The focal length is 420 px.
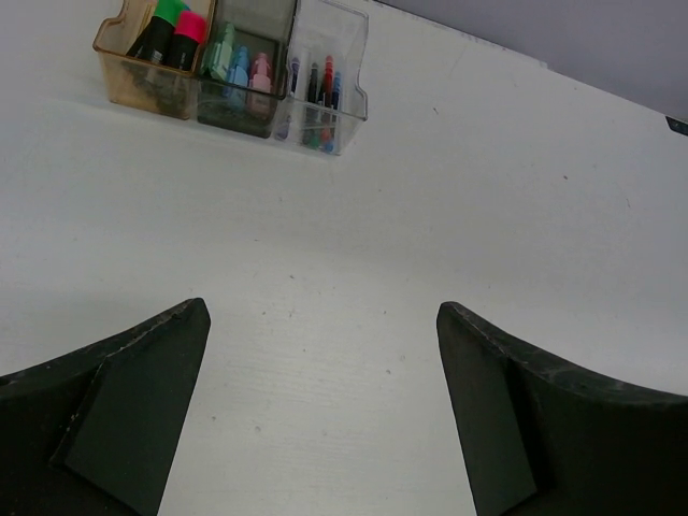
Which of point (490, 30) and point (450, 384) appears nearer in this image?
point (450, 384)

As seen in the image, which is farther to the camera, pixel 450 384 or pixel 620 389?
pixel 450 384

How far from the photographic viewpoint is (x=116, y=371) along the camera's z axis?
90 mm

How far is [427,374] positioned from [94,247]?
0.311 metres

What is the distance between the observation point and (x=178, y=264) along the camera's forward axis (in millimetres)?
359

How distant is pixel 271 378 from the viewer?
13.67 inches

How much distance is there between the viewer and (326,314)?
1.262ft

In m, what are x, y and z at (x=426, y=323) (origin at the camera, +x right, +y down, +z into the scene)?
(0.089, 0.060, 0.415)

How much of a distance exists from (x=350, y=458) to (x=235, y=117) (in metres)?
0.328

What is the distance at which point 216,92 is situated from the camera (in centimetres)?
38.1

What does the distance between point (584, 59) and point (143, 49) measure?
2.177 feet

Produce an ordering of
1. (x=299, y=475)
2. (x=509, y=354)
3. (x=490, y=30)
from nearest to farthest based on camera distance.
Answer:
(x=509, y=354), (x=299, y=475), (x=490, y=30)

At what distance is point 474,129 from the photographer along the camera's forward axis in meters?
0.551

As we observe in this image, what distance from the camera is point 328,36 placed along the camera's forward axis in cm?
49.6

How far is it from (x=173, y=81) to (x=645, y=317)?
0.593m

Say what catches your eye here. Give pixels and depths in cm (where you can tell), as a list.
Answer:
- smoky bin [249, 114]: 40.6 cm
- amber bin [128, 73]: 36.3 cm
- clear bin [350, 66]

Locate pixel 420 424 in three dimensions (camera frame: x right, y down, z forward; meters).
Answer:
(0.075, 0.144, 0.373)

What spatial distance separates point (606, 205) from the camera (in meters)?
0.579
